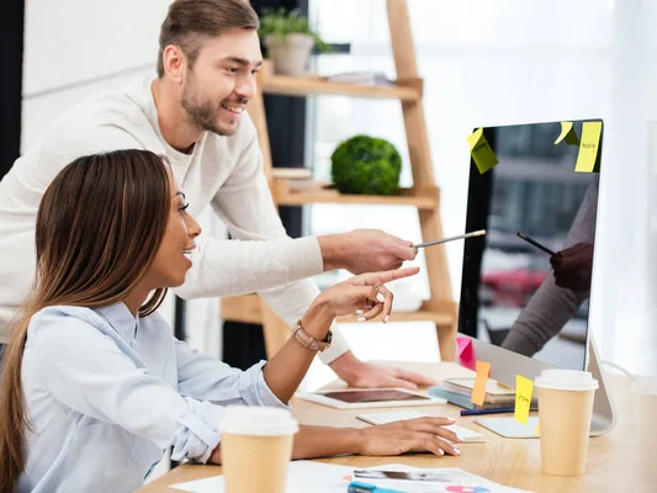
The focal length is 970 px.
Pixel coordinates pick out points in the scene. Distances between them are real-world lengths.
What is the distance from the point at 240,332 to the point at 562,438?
2.59 metres

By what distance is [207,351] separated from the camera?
3609 mm

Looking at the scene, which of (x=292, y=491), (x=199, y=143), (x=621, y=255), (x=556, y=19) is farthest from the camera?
(x=556, y=19)

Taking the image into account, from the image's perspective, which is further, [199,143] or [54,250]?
[199,143]

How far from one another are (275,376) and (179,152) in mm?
743

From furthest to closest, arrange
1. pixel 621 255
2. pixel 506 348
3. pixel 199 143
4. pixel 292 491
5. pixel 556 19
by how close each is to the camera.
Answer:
1. pixel 556 19
2. pixel 199 143
3. pixel 506 348
4. pixel 292 491
5. pixel 621 255

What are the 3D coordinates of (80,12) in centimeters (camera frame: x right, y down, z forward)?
(-80, -75, 310)

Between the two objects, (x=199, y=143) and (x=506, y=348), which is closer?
(x=506, y=348)

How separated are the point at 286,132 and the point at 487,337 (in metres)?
2.28

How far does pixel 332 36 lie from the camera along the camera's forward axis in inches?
151

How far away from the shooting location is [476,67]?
356cm

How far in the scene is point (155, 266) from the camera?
4.69 feet

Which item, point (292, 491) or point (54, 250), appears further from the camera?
point (54, 250)

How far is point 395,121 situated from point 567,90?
71cm

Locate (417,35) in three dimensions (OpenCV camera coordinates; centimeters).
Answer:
(34, -80, 367)

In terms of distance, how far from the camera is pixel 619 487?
4.14 feet

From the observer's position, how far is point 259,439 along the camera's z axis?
3.00 ft

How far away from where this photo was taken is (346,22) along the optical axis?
3806mm

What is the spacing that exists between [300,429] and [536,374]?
458 millimetres

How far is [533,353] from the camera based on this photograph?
160cm

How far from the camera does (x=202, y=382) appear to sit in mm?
1578

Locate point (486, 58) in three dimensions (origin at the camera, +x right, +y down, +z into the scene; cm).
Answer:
(58, -69, 354)

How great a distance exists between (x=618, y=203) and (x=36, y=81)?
2491mm
